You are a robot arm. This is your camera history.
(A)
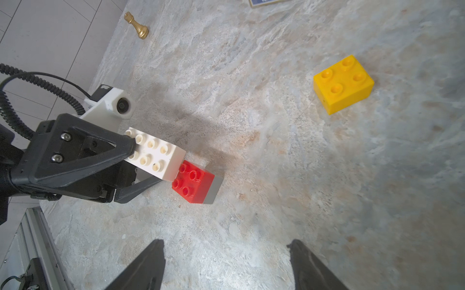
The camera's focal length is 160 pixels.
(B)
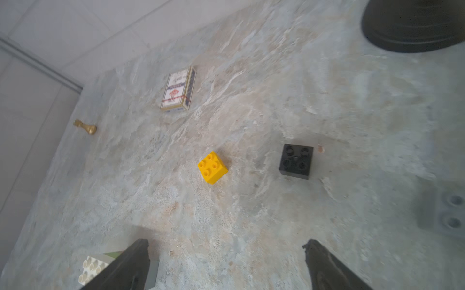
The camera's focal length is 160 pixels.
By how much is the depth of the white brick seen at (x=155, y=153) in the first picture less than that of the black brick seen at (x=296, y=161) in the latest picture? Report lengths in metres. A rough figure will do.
0.03 m
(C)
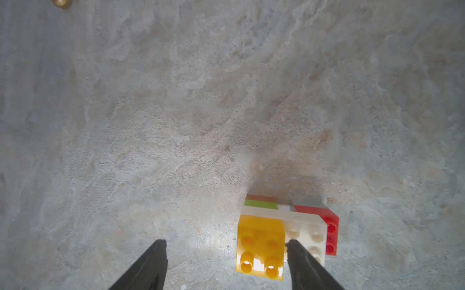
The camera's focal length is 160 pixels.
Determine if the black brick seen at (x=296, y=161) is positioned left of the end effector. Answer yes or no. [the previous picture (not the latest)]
no
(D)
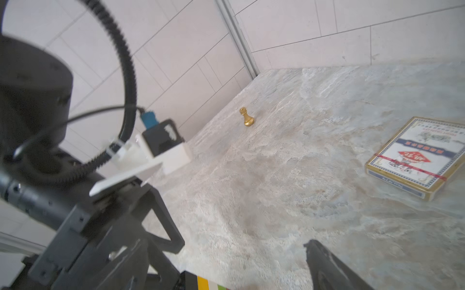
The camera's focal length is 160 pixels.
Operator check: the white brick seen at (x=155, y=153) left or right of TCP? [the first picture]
left
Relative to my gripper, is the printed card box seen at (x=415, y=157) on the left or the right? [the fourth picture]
right
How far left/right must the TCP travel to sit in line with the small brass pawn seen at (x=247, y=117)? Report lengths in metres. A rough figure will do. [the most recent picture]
right 0.06 m
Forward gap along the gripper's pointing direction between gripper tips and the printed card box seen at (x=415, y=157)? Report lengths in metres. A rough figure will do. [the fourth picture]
0.10 m
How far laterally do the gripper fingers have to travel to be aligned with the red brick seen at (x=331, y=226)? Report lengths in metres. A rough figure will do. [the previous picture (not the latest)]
right 0.09 m
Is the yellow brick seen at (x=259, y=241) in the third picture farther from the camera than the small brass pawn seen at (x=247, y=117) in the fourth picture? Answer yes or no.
no
